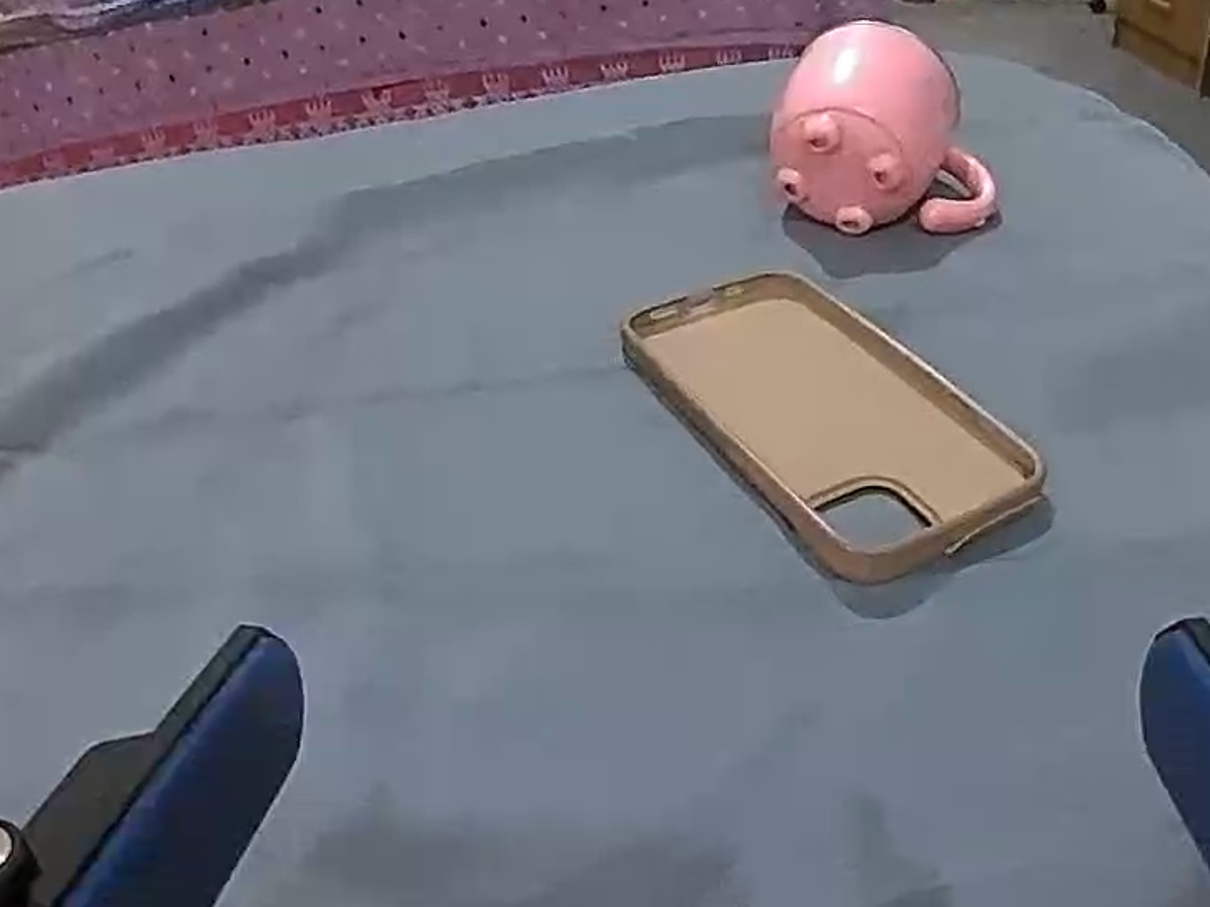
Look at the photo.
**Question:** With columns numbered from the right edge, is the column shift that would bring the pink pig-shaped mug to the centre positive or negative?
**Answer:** positive

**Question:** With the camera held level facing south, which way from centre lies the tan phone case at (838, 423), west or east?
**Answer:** west

